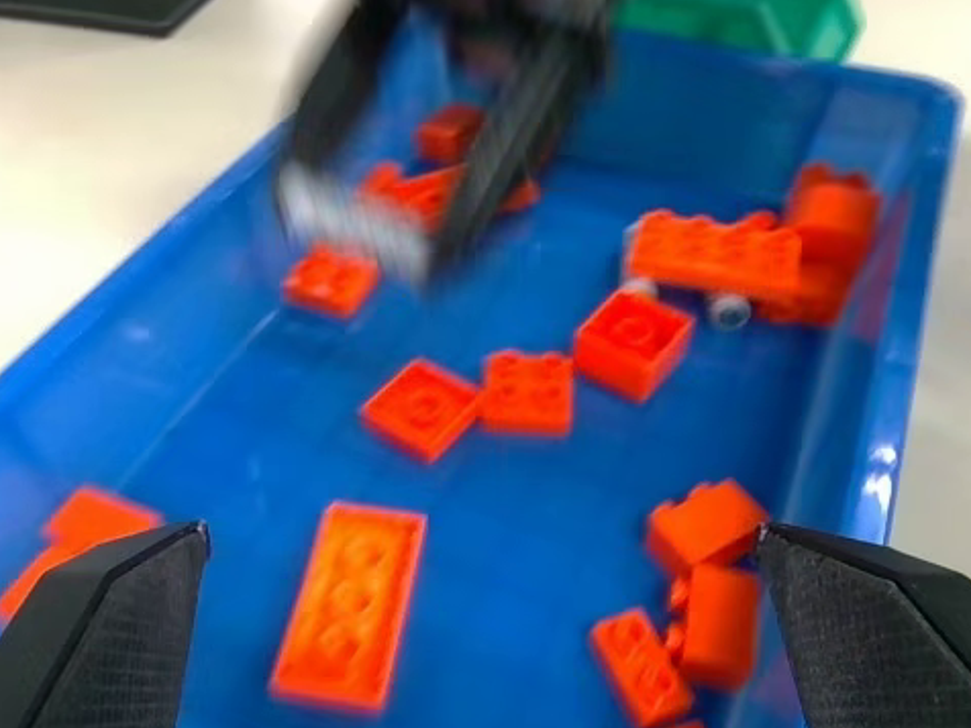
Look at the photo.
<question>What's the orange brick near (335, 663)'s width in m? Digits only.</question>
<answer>0.030</answer>
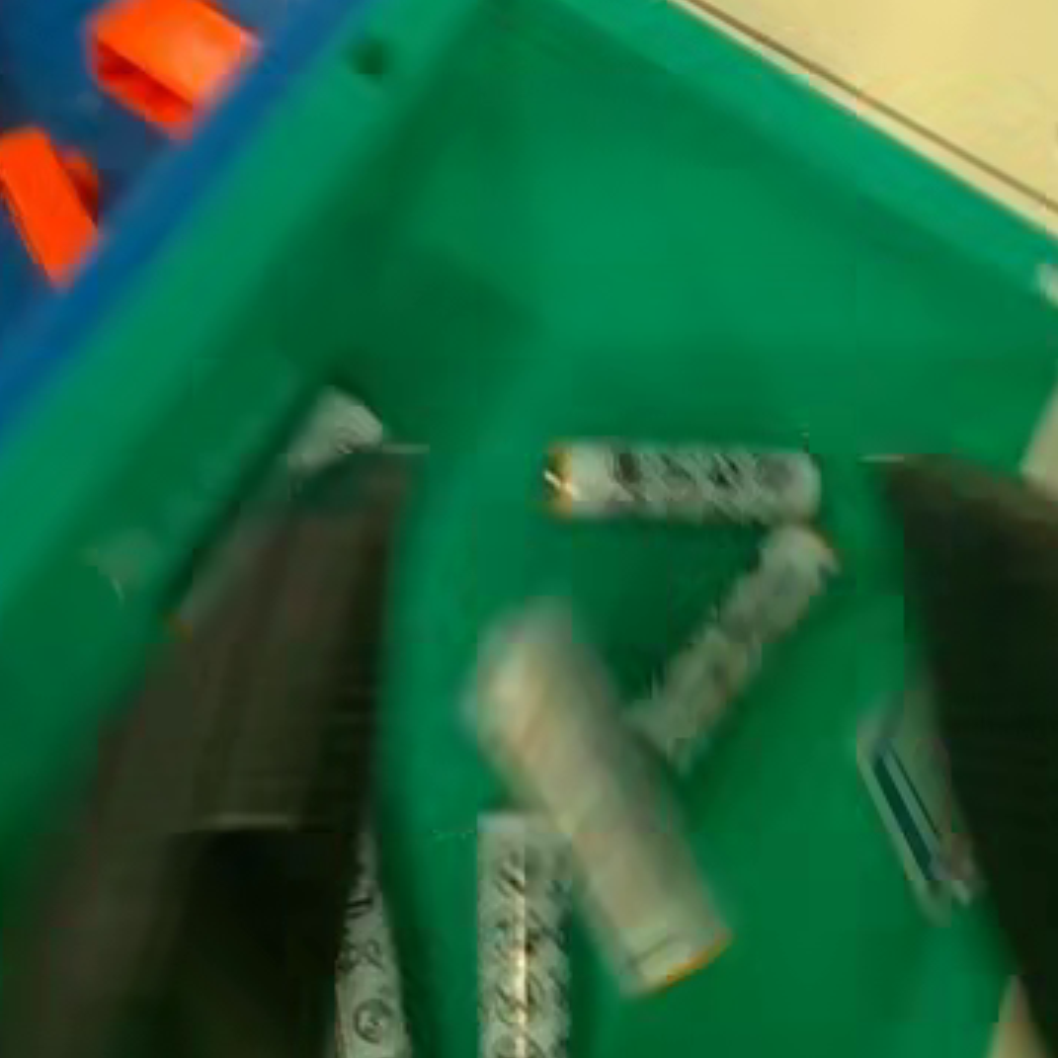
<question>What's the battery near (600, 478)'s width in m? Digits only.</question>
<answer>0.013</answer>
